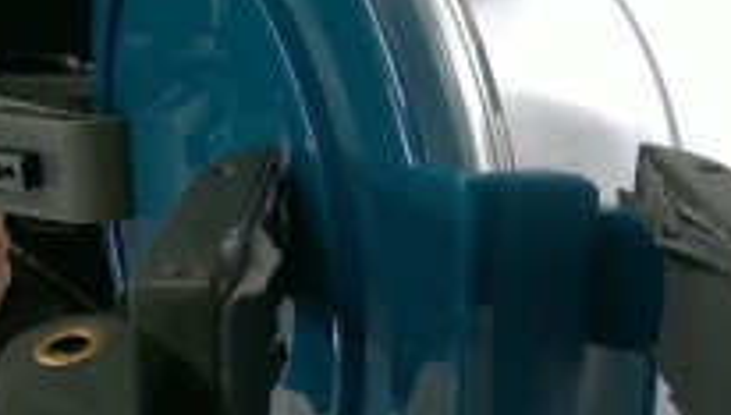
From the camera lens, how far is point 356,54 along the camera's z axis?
87 mm

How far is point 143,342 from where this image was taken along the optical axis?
6.9 centimetres

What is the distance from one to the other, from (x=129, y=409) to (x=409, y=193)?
0.118 ft

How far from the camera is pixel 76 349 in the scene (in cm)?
6.8

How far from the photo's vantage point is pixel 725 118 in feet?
0.554

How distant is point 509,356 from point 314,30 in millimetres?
46

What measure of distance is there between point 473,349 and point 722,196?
0.032 meters

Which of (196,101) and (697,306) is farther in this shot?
(196,101)

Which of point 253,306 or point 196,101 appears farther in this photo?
point 196,101

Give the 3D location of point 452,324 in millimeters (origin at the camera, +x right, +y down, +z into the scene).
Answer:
(9, 12, 78)

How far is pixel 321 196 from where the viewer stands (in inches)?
3.72

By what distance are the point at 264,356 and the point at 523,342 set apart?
26mm

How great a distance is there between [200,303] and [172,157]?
0.342ft

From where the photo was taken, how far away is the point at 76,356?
0.065m

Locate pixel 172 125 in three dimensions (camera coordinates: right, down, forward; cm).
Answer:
(-4.1, -1.7, 16.4)

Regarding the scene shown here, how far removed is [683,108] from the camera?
0.584 ft

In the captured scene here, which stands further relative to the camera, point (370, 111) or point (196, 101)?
point (196, 101)

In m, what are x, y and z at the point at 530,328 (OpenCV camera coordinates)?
(0.017, 0.012, 0.078)

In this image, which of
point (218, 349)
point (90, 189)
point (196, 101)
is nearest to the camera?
point (218, 349)

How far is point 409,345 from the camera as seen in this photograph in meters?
0.084

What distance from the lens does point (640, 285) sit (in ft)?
0.279

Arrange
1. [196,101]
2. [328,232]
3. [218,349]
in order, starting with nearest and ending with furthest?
1. [218,349]
2. [328,232]
3. [196,101]
